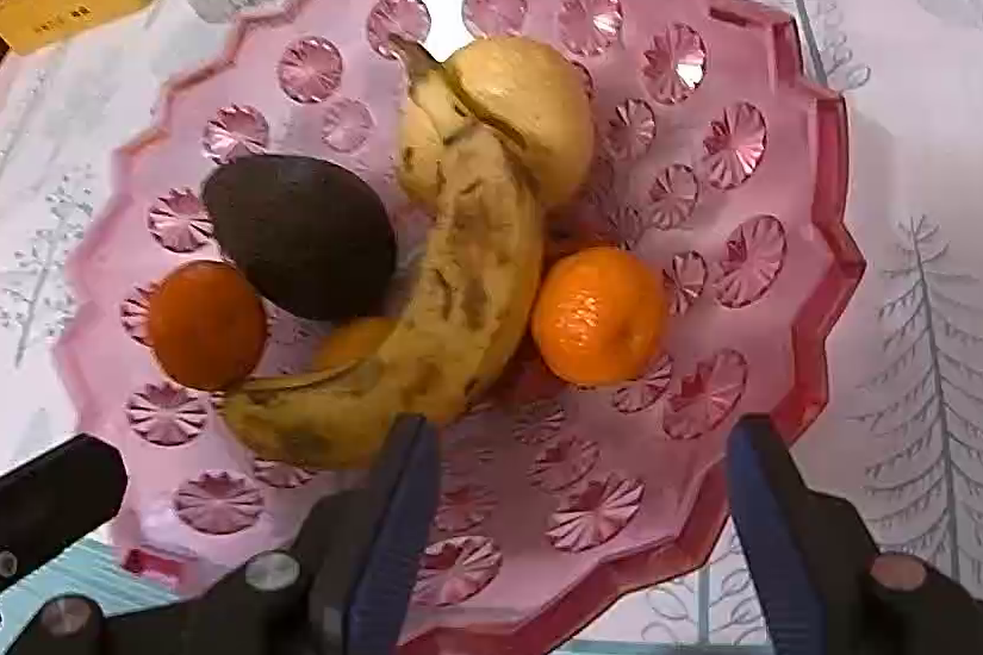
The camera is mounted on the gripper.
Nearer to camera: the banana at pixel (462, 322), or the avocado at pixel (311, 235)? banana
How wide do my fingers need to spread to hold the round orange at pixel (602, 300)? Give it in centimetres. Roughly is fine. 4
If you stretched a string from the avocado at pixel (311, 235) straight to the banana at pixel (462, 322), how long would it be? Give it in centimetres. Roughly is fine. 8
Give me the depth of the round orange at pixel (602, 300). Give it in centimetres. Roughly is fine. 20
